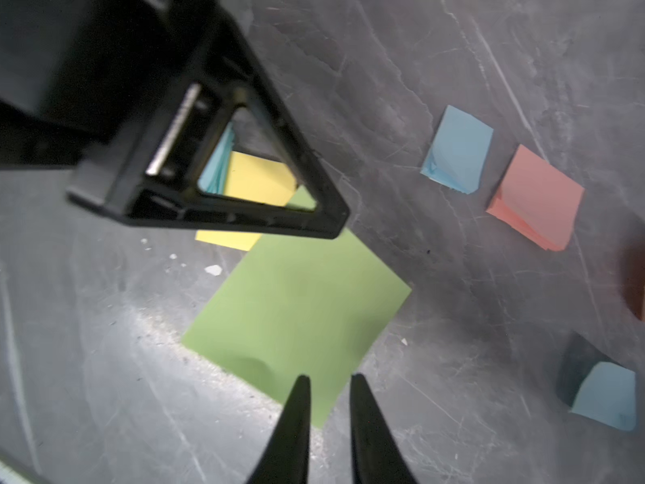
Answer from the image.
After rotating this photo by 180 degrees, is the light blue page at [456, 155] to the left or right of the green page at [298, 313]? -> left
In the camera's view, should the gripper head left or right to get from the green page at [298, 313] to the light blue page at [456, 155]? -> right
If the arm drove the camera straight at either of the green page at [298, 313] or the light blue page at [456, 155] at the same speed, which would leave less time to stop before impact? -> the green page
